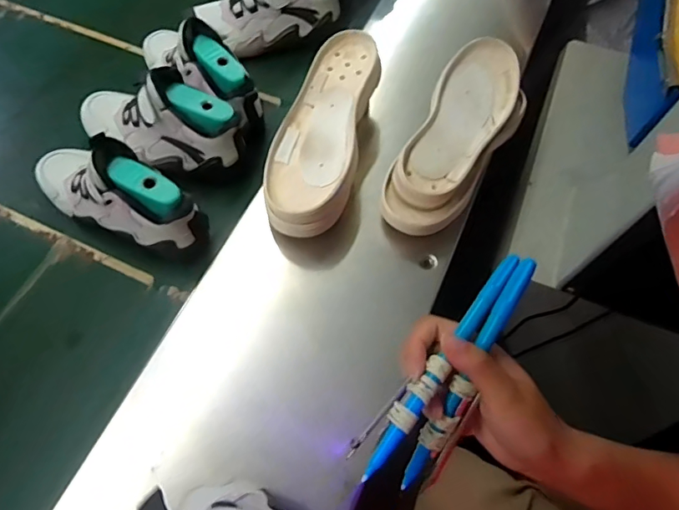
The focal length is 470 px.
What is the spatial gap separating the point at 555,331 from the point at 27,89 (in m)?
0.821

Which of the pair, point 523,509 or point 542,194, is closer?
point 523,509

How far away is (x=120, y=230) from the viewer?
507 millimetres

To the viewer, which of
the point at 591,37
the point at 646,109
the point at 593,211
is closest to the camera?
the point at 646,109

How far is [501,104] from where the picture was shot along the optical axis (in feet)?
1.827

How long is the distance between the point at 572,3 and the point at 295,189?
0.726 meters

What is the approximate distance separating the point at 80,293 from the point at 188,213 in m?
0.162

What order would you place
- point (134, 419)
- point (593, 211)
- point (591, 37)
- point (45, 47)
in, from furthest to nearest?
1. point (591, 37)
2. point (45, 47)
3. point (593, 211)
4. point (134, 419)

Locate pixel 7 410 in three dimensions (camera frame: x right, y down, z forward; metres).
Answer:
(-0.336, 0.157, 0.458)

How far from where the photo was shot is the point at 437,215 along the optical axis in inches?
20.15

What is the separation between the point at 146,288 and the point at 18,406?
0.168 m

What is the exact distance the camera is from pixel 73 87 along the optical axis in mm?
659

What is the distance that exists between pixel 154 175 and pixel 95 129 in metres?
0.180

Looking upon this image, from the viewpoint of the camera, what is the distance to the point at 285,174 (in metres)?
0.511

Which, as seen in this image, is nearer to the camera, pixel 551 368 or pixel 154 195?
pixel 154 195

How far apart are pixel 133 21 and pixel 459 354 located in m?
0.731

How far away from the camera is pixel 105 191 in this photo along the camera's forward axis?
1.518ft

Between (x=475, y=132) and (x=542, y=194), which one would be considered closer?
(x=475, y=132)

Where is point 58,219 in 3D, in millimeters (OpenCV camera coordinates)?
(-345, -43, 558)

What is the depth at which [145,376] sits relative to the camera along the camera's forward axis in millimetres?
452

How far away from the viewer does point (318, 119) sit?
1.769 feet

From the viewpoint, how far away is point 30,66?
2.223 ft

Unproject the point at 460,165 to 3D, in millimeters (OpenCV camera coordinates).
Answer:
(130, -96, 513)
